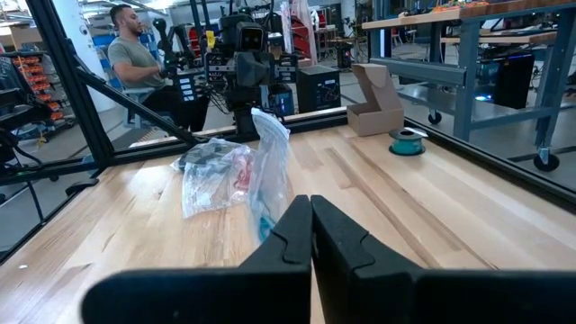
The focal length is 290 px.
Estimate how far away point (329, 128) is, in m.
0.756
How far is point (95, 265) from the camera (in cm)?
37.2
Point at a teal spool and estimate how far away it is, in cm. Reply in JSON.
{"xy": [407, 147], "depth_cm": 54.3}
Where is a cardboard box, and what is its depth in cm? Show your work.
Location: (374, 115)
Edge pixels: (375, 65), (375, 133)
Size in pixels = 133 - 65 = 68 px
Actual size ~ 14.9 cm
Distance = focal length * actual size / size in pixels = 290 * 14.9 / 68 = 63.5 cm
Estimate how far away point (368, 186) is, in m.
0.463
